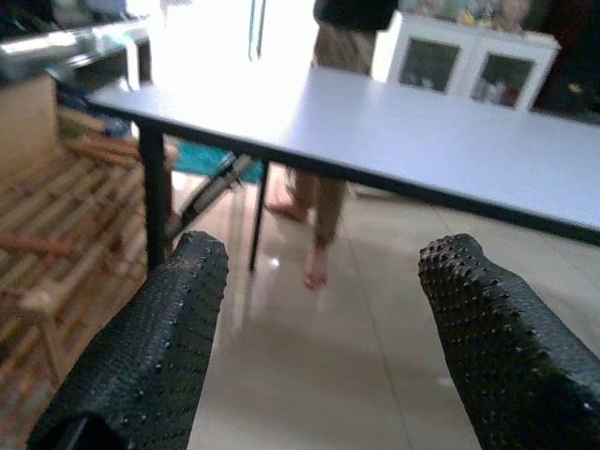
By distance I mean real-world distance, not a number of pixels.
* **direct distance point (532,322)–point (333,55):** 119.4 centimeters
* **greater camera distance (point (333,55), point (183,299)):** point (333,55)
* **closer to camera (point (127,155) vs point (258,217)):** point (127,155)
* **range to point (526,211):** 39.2 centimeters
